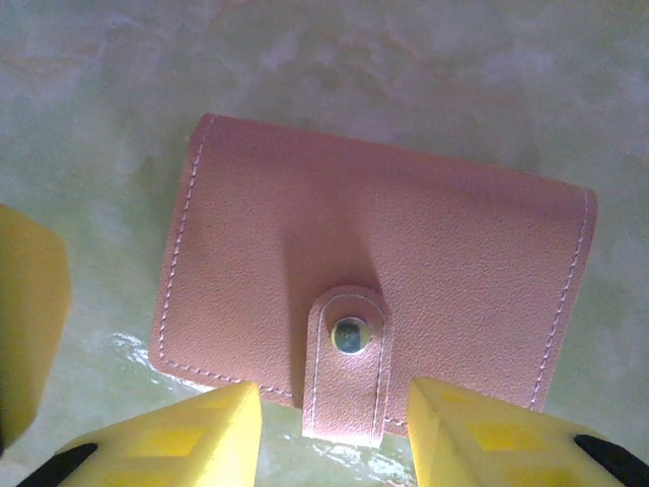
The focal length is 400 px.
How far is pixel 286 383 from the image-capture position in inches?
4.09

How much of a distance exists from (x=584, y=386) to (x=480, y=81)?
9.6 centimetres

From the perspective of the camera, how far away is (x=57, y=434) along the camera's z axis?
0.423 ft

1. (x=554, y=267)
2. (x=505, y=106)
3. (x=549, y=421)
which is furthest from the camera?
(x=505, y=106)

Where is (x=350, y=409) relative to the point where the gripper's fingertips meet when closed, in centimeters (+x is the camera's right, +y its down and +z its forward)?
(0.4, 0.6, 0.8)

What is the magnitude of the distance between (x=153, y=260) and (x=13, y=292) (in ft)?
0.23

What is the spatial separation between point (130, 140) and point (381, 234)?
89mm

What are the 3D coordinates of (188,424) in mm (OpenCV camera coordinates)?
(-25, 33, 71)

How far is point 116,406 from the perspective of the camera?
12.7cm

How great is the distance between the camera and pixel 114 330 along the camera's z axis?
0.419 feet

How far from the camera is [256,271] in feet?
0.34

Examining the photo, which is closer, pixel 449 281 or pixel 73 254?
pixel 449 281

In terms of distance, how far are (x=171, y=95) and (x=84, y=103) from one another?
3.0cm

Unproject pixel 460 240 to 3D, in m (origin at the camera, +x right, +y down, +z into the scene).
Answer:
(0.033, -0.001, 0.098)

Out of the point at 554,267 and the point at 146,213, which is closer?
the point at 554,267

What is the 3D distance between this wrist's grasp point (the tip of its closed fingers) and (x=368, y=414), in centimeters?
1.3

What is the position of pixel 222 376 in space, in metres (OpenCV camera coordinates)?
(-0.028, 0.036, 0.106)

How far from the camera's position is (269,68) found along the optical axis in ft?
0.41

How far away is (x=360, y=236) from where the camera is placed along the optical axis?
0.331 feet

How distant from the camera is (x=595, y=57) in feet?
0.38

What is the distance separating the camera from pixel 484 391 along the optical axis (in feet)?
0.32

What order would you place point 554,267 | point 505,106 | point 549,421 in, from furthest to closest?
point 505,106
point 554,267
point 549,421

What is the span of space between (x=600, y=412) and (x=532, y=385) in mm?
38

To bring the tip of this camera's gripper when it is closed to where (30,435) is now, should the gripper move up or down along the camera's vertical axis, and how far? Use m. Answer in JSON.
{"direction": "down", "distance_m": 0.027}

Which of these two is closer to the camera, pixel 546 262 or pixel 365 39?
pixel 546 262

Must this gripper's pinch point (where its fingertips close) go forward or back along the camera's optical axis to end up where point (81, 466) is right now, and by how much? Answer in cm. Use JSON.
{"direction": "back", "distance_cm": 3.4}
